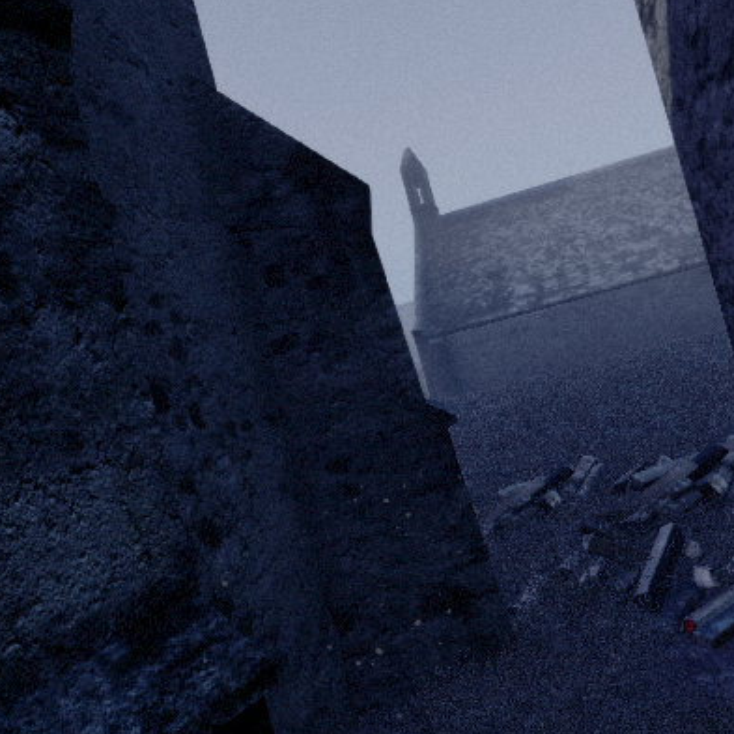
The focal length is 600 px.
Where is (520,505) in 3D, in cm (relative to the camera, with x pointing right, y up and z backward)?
(193, -168, -735)

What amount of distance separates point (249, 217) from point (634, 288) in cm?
2311

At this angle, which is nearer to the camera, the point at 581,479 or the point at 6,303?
the point at 6,303

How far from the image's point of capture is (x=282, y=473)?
4.39 m

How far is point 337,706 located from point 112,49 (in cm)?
447

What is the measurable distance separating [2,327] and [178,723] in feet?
3.09

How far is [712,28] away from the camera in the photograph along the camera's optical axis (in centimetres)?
452

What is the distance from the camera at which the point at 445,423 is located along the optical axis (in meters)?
4.57

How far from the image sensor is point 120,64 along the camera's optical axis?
12.1 feet

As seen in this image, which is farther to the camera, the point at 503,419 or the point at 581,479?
the point at 503,419

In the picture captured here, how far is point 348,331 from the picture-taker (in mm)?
4534

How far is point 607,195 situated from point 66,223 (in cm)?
3053

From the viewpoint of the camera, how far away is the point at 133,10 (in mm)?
3962

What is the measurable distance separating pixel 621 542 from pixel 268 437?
11.9 ft

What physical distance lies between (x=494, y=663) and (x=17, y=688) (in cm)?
400

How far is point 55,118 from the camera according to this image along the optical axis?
166 cm

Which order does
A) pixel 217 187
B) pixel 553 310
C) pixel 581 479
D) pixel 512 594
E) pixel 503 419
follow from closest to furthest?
1. pixel 217 187
2. pixel 512 594
3. pixel 581 479
4. pixel 503 419
5. pixel 553 310

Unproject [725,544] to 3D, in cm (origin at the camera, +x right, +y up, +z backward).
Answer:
(334, -163, -532)

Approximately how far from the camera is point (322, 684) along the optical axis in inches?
166

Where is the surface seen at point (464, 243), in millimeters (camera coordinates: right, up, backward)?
(5083, 6382, -29751)

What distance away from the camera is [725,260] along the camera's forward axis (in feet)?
19.0

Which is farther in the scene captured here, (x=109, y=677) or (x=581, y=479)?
(x=581, y=479)

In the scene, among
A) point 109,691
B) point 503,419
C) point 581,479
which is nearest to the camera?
point 109,691
